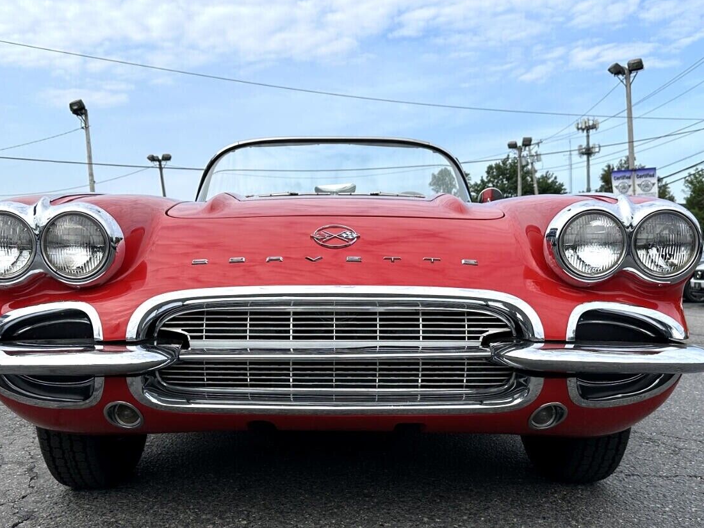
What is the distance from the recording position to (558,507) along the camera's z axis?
2.18 m

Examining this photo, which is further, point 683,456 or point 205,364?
point 683,456

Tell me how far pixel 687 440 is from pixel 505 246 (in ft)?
5.50

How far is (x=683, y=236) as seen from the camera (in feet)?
6.76

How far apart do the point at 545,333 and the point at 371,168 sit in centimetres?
186

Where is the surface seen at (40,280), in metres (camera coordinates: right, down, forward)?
(-0.93, 0.05, 1.98)

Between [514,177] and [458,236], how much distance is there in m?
64.3

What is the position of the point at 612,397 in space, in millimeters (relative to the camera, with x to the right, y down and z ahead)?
(751, 387, 1960)

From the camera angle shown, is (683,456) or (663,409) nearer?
(683,456)

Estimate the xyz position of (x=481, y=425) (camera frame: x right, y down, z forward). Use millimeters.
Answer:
(373, 468, 1948)

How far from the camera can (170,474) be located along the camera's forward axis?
2469 mm

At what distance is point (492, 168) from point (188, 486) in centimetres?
6735

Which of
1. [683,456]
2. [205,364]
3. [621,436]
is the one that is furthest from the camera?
[683,456]

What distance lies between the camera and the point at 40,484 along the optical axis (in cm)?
240

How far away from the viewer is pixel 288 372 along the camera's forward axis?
187 cm

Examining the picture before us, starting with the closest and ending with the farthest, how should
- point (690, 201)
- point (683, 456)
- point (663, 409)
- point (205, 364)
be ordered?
point (205, 364)
point (683, 456)
point (663, 409)
point (690, 201)

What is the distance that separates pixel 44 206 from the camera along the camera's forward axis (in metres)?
2.03

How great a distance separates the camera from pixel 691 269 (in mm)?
2038

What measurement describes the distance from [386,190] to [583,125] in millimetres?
59084

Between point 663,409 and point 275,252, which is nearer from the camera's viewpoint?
point 275,252

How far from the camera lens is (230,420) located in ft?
6.27

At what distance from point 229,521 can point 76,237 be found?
0.98 m

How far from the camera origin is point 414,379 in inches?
74.7
